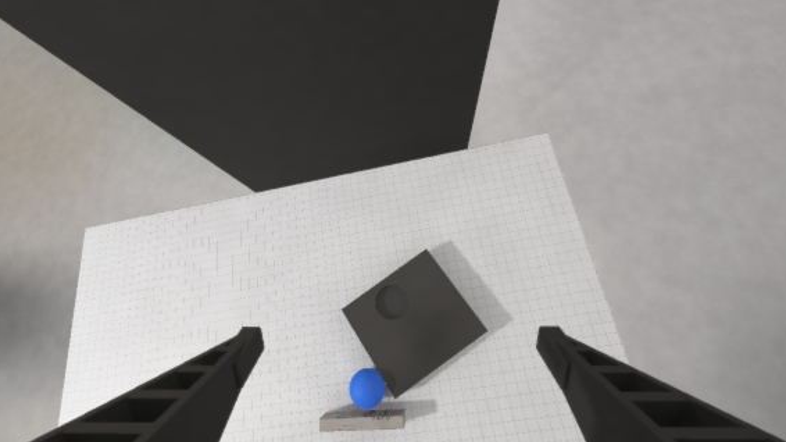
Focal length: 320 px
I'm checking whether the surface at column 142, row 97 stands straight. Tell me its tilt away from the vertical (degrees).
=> 0 degrees.
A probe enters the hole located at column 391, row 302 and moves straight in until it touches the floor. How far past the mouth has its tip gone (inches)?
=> 0.3 inches.
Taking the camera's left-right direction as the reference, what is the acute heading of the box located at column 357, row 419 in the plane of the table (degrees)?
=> 5 degrees.
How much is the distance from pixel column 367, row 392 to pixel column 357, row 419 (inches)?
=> 1.4 inches.
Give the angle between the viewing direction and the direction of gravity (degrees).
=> 18 degrees.
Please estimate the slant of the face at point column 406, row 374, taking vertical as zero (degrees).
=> 90 degrees.
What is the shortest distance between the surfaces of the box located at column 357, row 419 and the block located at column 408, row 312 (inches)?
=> 0.6 inches.
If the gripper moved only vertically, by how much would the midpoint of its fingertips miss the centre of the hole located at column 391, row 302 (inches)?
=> 1.7 inches.
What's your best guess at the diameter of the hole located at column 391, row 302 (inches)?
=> 1.6 inches.
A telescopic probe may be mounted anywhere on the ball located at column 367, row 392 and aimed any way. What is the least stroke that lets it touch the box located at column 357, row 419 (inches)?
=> 0.3 inches.
